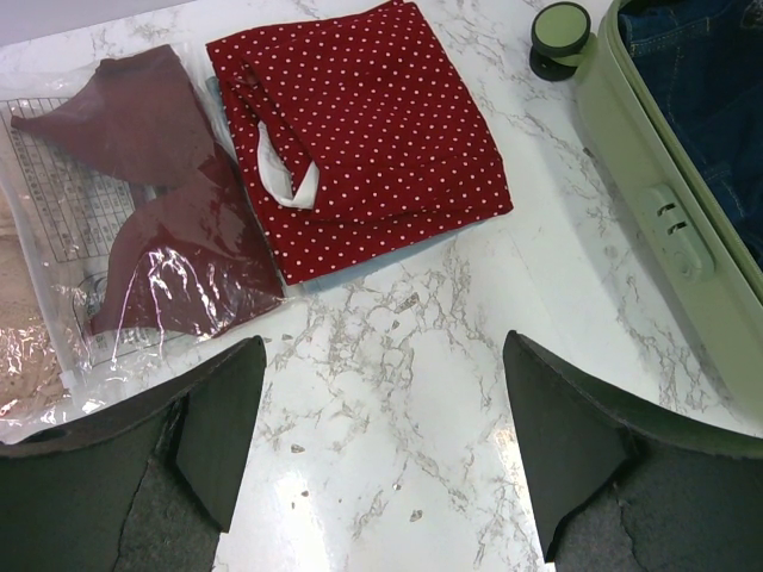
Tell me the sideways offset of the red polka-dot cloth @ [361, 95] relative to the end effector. left: 2.1 cm
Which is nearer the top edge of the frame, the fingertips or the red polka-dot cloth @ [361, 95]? the red polka-dot cloth @ [361, 95]
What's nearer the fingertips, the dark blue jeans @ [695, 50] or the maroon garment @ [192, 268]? the maroon garment
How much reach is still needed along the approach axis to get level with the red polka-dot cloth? 31.0 cm
